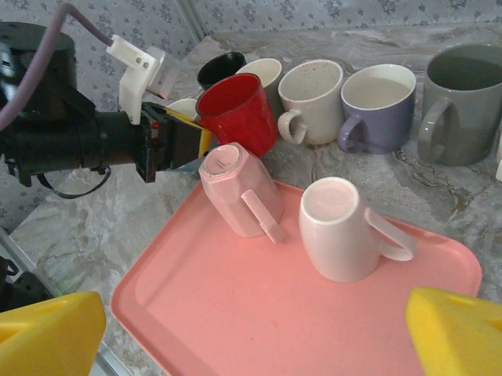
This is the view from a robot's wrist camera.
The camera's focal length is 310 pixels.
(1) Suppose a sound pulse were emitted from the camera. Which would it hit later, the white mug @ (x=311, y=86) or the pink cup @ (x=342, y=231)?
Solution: the white mug
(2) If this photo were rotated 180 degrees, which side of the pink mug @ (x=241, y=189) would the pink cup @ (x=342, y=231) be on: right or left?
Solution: left
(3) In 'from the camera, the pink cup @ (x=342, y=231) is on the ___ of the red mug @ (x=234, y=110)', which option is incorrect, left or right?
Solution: left
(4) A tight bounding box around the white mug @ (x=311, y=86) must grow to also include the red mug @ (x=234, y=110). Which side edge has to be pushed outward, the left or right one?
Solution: left
